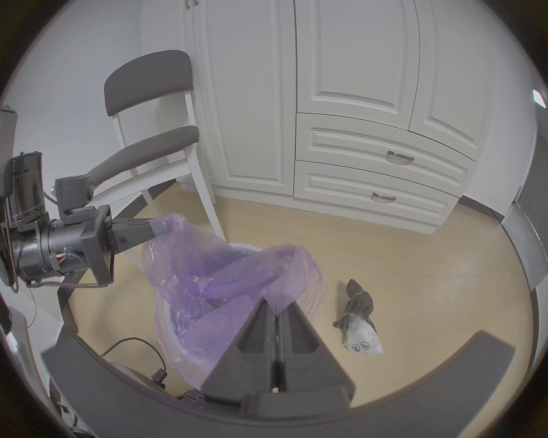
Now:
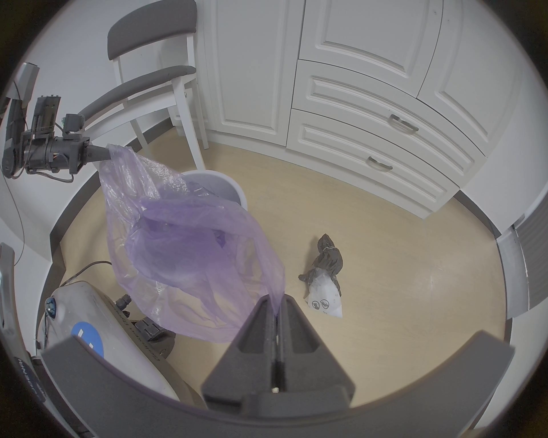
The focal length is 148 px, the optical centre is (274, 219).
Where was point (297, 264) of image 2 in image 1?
[328, 311]
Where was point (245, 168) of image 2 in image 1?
[256, 221]
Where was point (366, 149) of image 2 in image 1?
[369, 186]
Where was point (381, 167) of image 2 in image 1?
[385, 200]
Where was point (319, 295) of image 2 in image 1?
[358, 338]
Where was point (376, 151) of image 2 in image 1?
[378, 187]
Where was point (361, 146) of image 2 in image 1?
[364, 185]
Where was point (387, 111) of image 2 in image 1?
[384, 149]
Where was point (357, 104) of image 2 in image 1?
[356, 147]
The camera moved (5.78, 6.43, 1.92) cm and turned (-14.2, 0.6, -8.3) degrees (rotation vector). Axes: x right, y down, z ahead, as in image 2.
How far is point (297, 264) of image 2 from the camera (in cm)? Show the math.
Same point in image 1: (328, 311)
Lens distortion: too large to triangulate
Estimated depth ≈ 43.3 cm
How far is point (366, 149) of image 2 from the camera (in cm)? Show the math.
Same point in image 1: (369, 186)
Lens distortion: too large to triangulate
Estimated depth ≈ 48.2 cm
